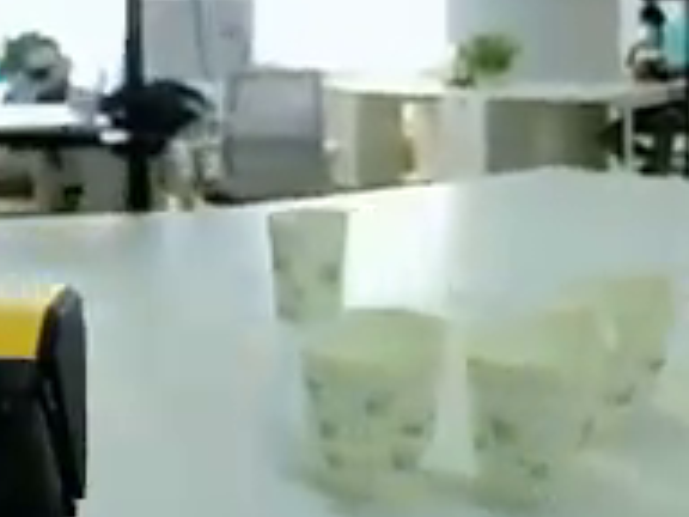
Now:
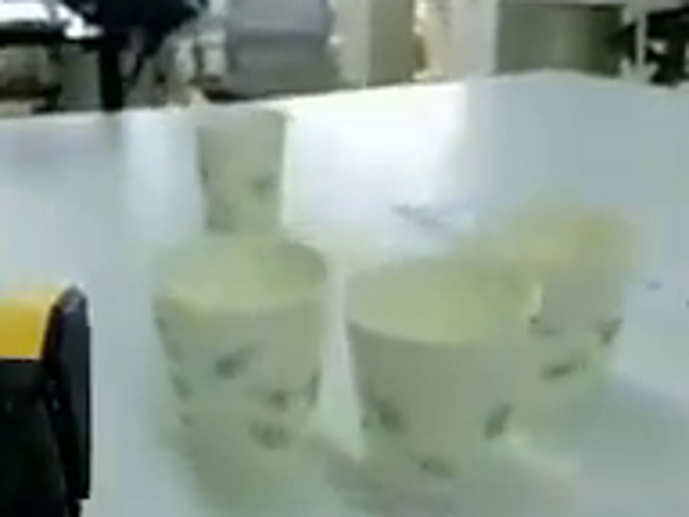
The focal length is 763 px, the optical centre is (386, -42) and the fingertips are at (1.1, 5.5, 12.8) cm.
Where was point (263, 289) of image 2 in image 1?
[337, 352]
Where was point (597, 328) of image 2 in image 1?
[602, 396]
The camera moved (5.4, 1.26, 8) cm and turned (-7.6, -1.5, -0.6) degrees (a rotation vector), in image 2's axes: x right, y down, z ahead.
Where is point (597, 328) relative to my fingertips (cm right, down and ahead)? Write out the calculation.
Same point in image 1: (602, 396)
Lens distortion: too large to triangulate
Depth ≈ 27.5 cm
Right of the camera ≈ 8.6 cm
Down from the camera ≈ 15.0 cm
Offset = (right, down, depth) - fingertips = (8.6, 15.0, 27.5) - (1.1, 5.5, 12.8) = (7.5, 9.5, 14.7) cm
Would the fingertips close on that exact spot? no
